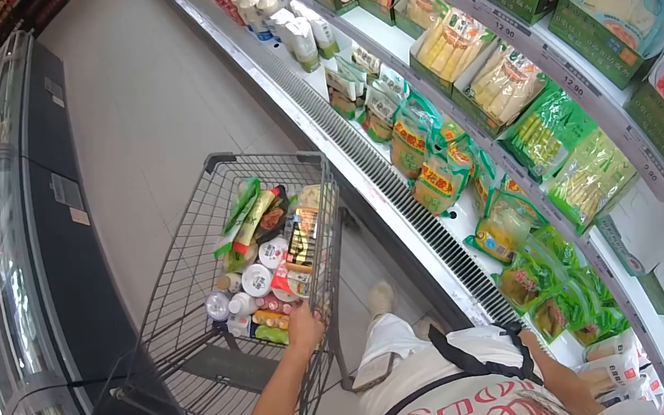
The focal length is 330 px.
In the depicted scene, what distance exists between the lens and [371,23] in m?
0.804

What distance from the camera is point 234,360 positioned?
31.80 inches

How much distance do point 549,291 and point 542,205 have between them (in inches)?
12.32

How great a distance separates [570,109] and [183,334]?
45.87 inches

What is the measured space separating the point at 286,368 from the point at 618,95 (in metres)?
0.669

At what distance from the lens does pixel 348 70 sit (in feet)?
3.285

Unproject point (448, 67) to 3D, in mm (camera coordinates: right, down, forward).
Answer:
(255, -310, 652)

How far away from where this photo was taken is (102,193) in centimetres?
200.4

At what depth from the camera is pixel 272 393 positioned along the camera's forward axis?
0.470 meters

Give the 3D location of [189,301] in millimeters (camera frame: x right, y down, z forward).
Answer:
(-434, 280, 912)

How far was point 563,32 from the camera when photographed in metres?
0.312

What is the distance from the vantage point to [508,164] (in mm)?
631

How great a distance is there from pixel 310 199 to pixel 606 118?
0.801 m

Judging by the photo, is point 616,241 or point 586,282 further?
point 586,282

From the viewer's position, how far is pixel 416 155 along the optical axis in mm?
940

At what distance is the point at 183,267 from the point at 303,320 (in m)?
0.440

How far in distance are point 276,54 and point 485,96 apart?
0.925 meters

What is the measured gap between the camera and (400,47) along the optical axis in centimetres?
76.0

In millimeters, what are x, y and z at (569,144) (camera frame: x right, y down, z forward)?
(481, -135, 541)
